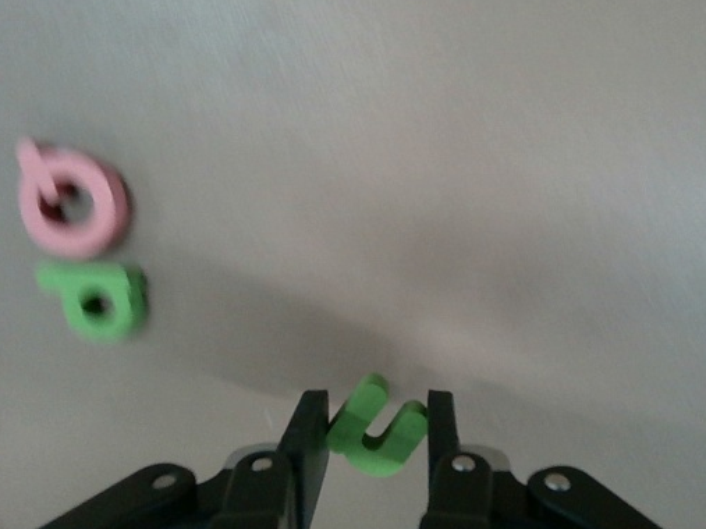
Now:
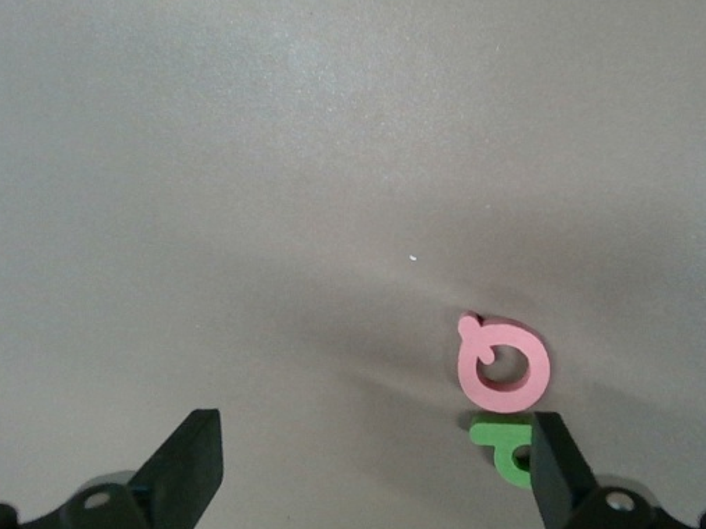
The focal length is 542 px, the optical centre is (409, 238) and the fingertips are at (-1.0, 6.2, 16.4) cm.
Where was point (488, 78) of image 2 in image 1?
out of view
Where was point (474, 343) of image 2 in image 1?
[33, 173]
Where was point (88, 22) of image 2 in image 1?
out of view
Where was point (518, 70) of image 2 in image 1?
out of view
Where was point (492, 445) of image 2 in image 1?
[60, 291]
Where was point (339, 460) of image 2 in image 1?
out of view
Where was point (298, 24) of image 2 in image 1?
out of view
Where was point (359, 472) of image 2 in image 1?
out of view
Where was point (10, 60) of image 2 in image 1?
out of view
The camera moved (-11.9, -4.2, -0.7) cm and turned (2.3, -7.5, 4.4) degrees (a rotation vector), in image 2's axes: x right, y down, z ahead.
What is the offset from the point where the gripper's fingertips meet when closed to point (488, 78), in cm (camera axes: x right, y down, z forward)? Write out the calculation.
Same point in image 1: out of view, so can't triangulate
Depth: about 18.5 cm
Right of the camera = (x - centre x) * depth / focal length = (488 - 409) * 18.5 / 542 = 2.7 cm
Down from the camera = (y - centre y) * depth / focal length = (78 - 238) * 18.5 / 542 = -5.5 cm
From the fingertips = (right, down, depth) - fingertips = (2.7, -5.5, 18.5) - (-1.0, 6.2, 16.4) = (3.7, -11.7, 2.1) cm
Would closing now pinch that exact spot? no
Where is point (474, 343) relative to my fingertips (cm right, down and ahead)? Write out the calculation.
Same point in image 1: (33, 173)
Lens distortion: small
With the camera's turn undone = (33, 173) rotated by (-2.3, 7.5, -4.4) degrees = (128, 223)
Parallax in x = 128 - 474 = -346 px
Pixels from centre = 128 - 409 = -281 px
Depth = (focal length * move right - pixels from centre * move ahead) / parallax = (542 * (-11.9) - (-281) * (-0.7)) / (-346) = (-6449.8 - 196.7) / (-346) = -6646.5 / (-346) = 19.2 cm
Right of the camera = (x - centre x) * depth / focal length = (474 - 409) * 19.2 / 542 = 2.3 cm
Down from the camera = (y - centre y) * depth / focal length = (343 - 238) * 19.2 / 542 = 3.7 cm
From the fingertips = (right, down, depth) - fingertips = (2.3, 3.7, 19.2) - (-1.0, 6.2, 16.4) = (3.3, -2.5, 2.8) cm
Would closing now pinch that exact spot? no
